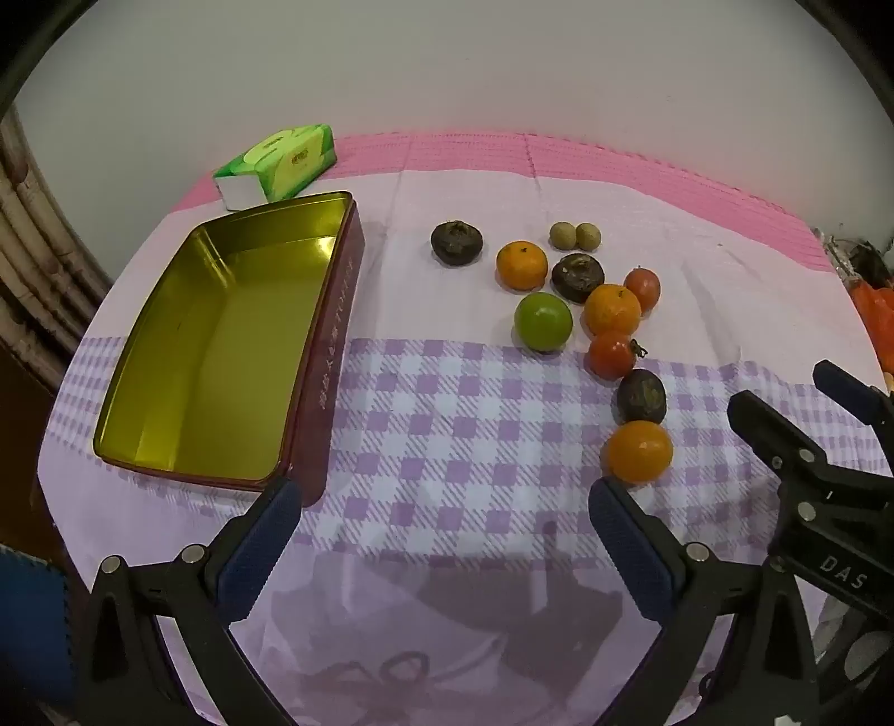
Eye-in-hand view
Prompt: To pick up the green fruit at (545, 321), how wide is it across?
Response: about 39 millimetres

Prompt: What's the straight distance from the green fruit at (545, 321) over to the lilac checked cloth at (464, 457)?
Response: about 97 millimetres

